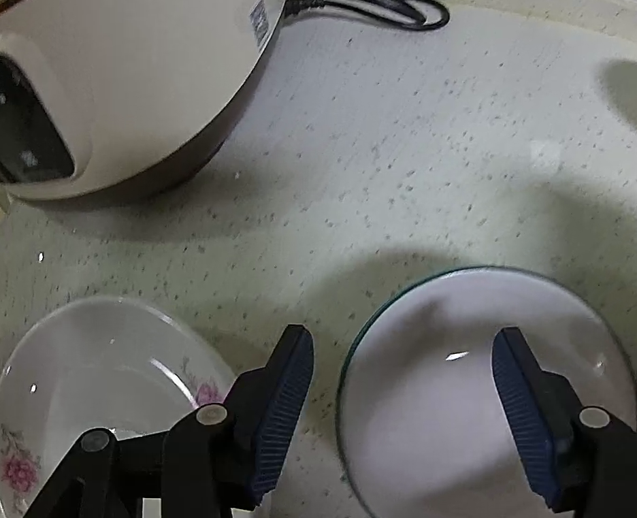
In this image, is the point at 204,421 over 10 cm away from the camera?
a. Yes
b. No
b. No
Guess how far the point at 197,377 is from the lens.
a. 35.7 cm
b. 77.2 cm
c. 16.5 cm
c. 16.5 cm
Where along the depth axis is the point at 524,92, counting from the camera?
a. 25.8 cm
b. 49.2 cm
a. 25.8 cm
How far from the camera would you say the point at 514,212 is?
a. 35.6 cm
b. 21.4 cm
b. 21.4 cm
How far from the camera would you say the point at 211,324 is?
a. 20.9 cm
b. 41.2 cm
a. 20.9 cm
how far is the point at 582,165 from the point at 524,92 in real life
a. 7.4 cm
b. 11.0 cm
a. 7.4 cm
